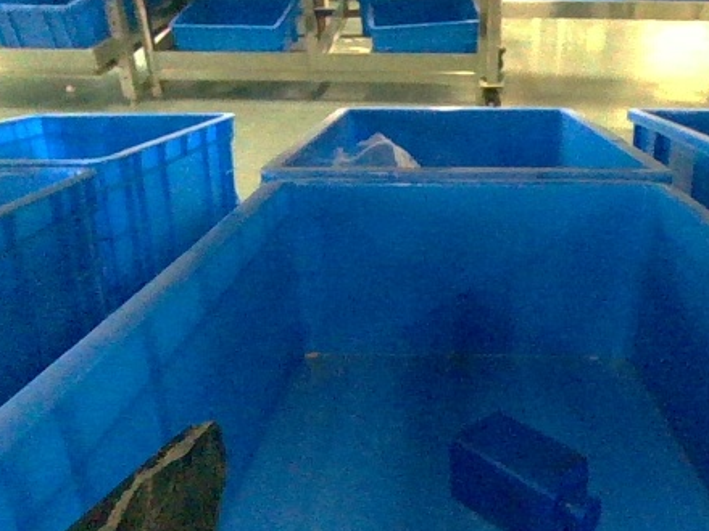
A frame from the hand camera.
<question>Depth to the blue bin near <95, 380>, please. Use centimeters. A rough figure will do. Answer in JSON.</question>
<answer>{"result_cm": 25}</answer>
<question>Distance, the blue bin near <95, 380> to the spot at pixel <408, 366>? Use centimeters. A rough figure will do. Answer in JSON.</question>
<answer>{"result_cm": 33}</answer>
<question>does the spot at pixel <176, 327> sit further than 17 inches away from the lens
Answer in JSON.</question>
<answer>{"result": false}</answer>
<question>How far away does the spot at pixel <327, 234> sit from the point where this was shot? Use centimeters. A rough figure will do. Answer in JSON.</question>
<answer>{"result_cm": 54}</answer>
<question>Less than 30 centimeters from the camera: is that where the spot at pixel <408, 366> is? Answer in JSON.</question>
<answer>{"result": false}</answer>
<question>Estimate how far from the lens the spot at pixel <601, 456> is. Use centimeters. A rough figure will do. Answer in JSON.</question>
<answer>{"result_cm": 42}</answer>
